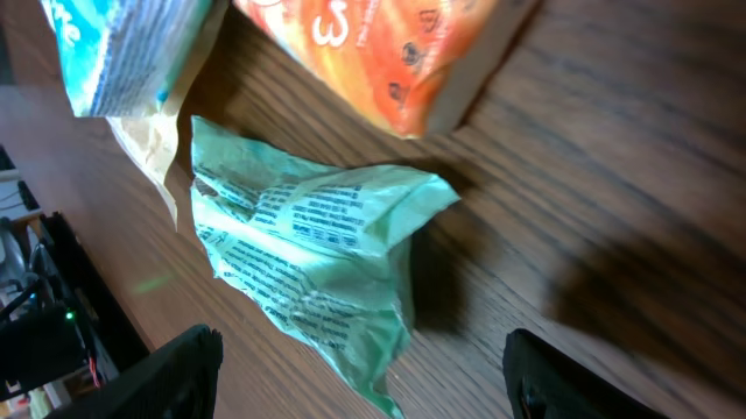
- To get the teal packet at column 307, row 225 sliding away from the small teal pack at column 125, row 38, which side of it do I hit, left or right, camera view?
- left
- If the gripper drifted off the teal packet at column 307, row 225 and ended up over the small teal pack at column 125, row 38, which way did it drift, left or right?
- left
